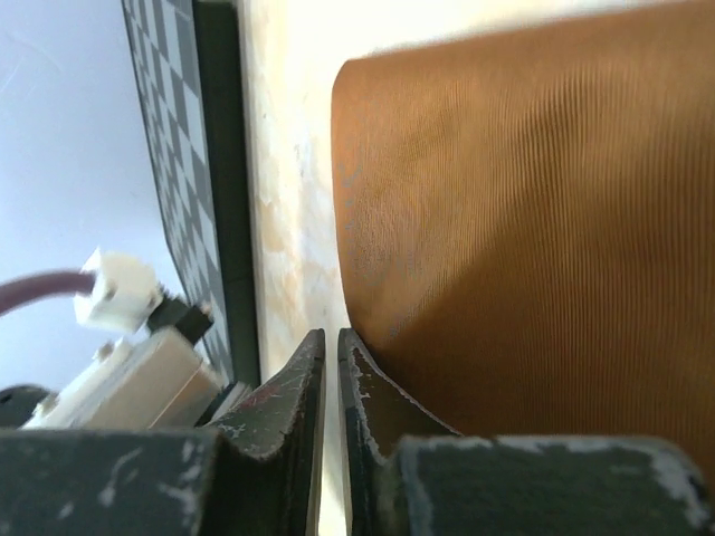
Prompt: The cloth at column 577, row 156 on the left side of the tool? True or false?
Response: false

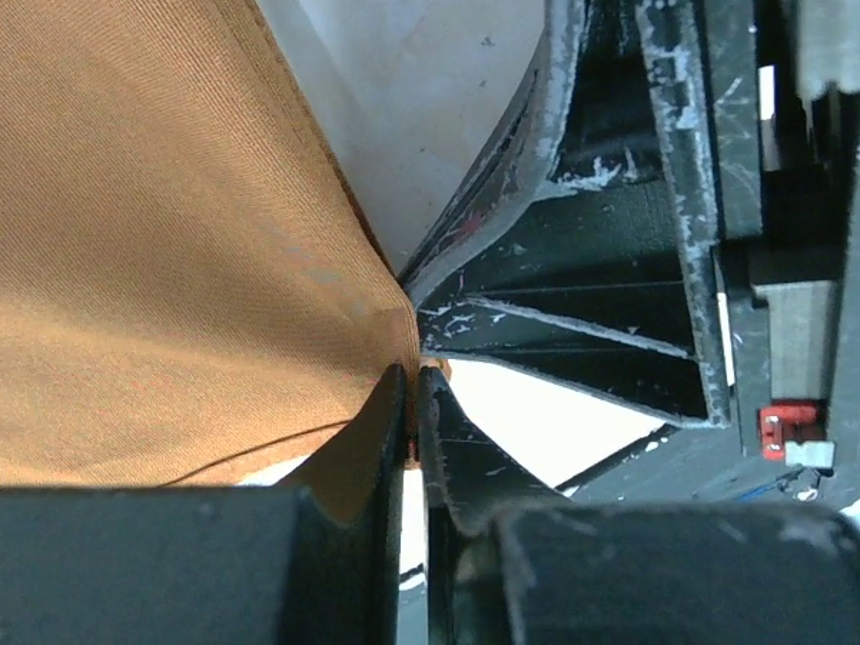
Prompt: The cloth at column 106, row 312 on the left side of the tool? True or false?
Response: true

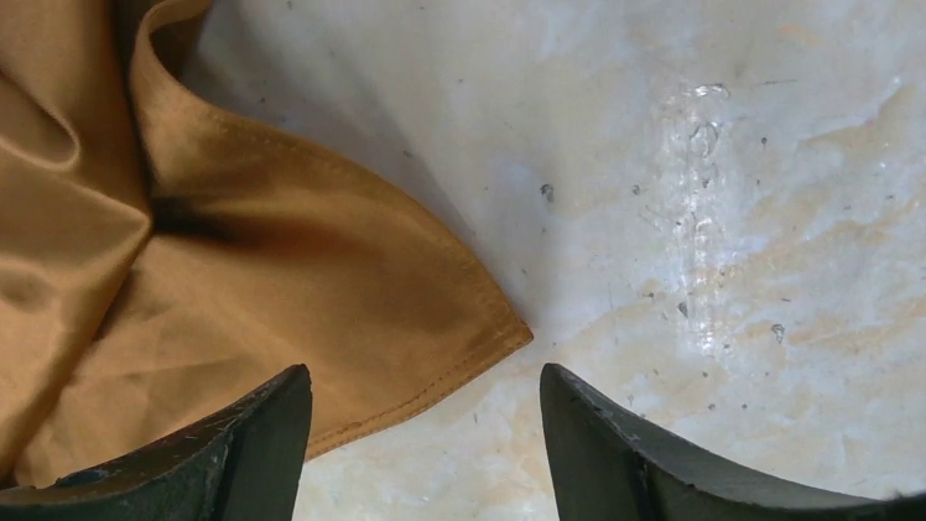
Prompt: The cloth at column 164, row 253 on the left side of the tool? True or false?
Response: true

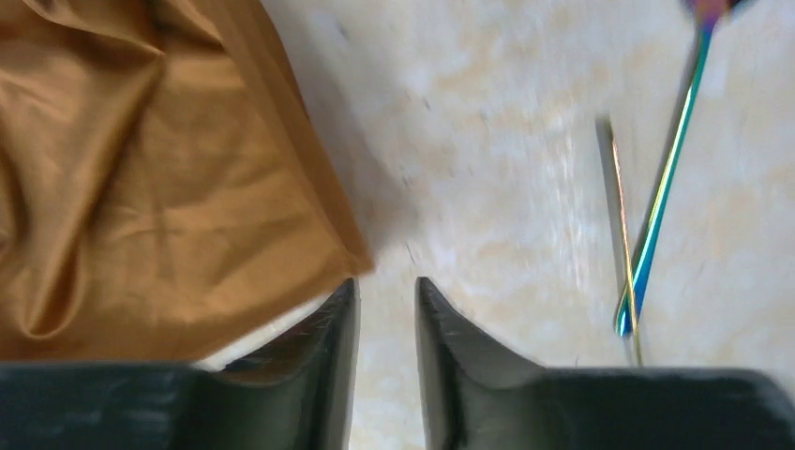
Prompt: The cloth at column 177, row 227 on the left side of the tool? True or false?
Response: true

